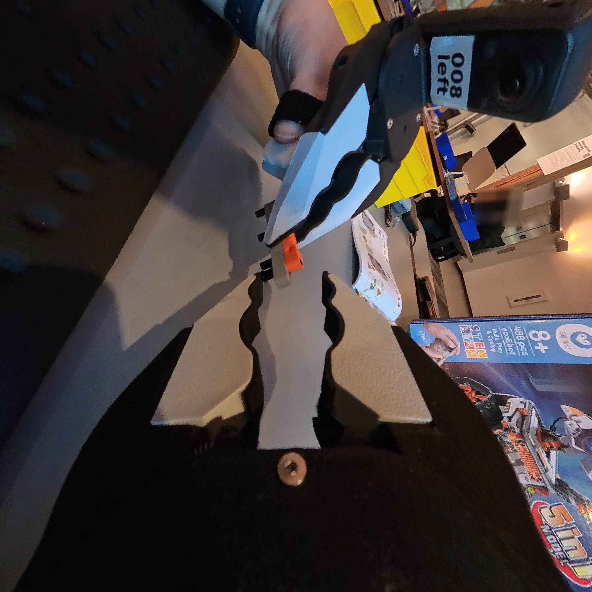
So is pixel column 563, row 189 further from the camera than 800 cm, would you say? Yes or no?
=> no
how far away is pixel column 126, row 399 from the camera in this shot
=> 6.8 cm
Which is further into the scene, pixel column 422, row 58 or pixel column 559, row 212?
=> pixel column 559, row 212
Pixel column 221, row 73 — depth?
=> 20.6 cm
